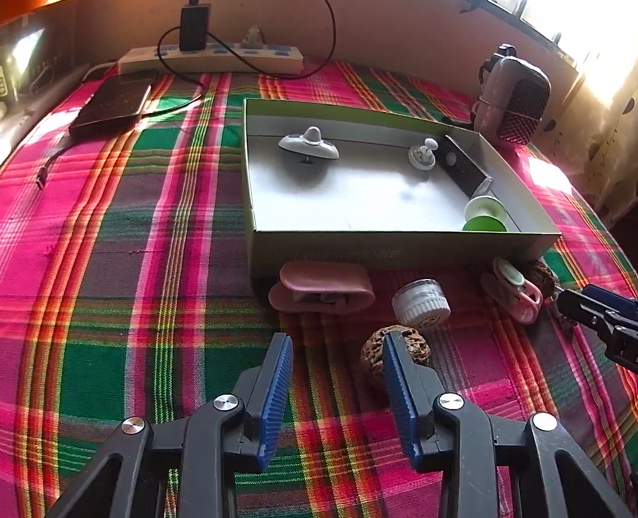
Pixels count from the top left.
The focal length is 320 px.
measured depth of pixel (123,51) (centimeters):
37.5
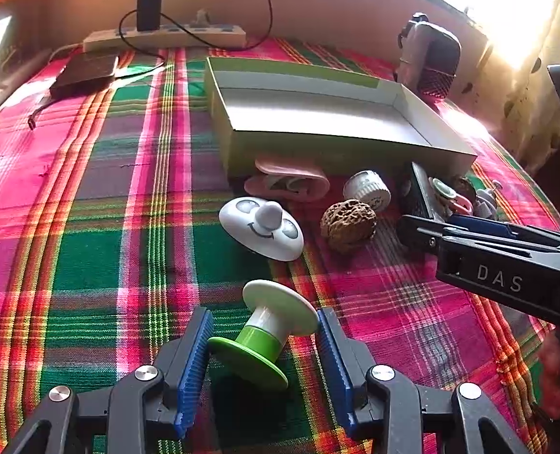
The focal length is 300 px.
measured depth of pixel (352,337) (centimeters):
13.3
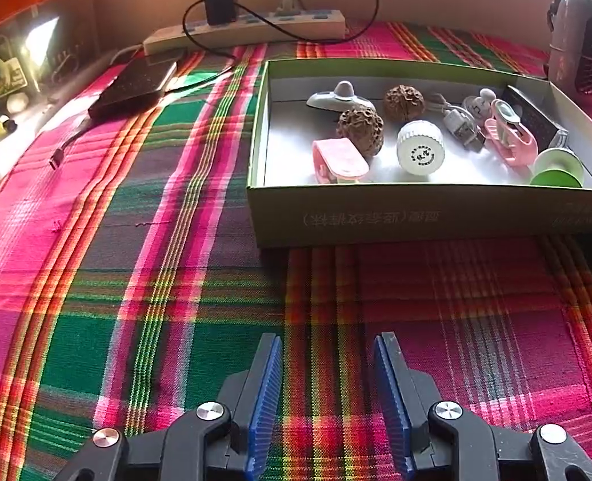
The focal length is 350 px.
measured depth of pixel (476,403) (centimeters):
10.7
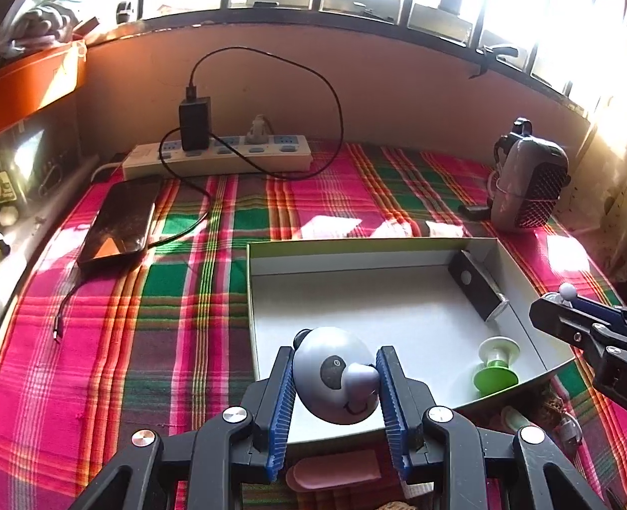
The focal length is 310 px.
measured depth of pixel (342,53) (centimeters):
40.5
